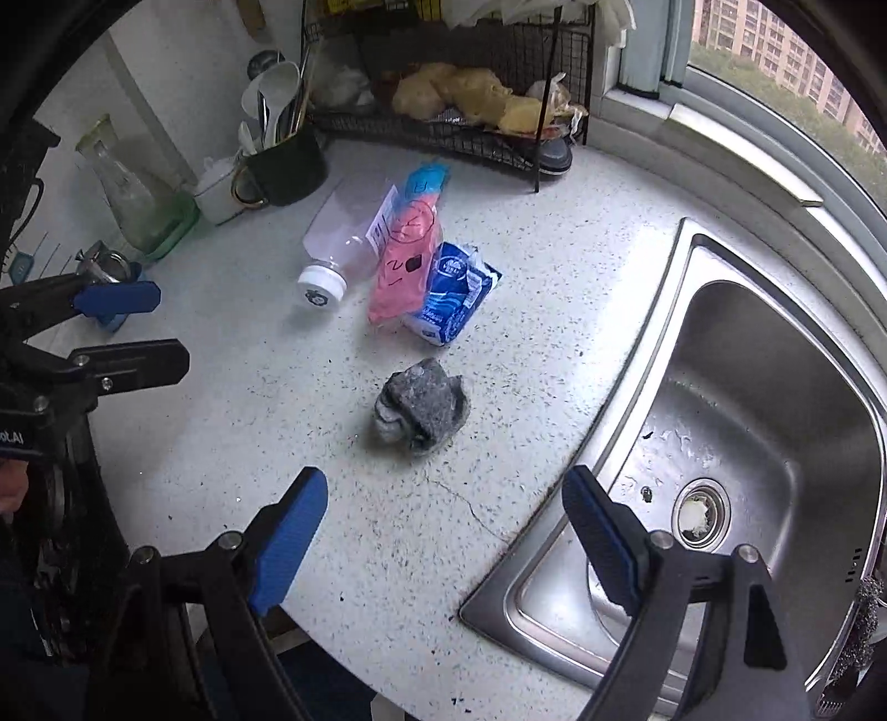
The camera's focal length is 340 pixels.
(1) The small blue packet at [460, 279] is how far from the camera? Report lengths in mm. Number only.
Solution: 249
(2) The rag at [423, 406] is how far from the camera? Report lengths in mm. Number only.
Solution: 194
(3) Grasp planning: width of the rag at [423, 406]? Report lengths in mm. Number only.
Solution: 52
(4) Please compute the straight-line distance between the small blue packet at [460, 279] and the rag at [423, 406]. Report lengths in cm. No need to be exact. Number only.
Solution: 11
